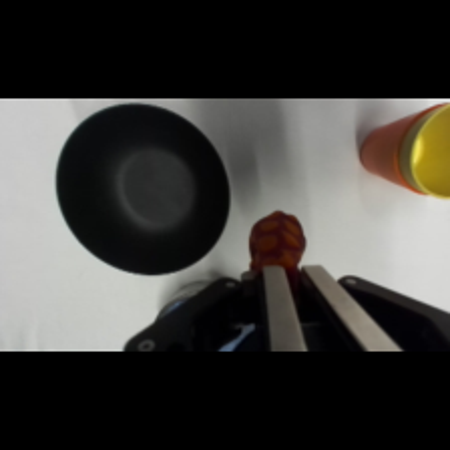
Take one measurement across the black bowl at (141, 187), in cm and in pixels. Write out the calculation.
Actual size ~ 17.4 cm
Edges: (57, 189), (228, 189)
Size in pixels = 228 - 57 = 171 px
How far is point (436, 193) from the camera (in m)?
0.217
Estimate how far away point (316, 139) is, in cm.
29.1
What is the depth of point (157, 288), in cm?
34.4
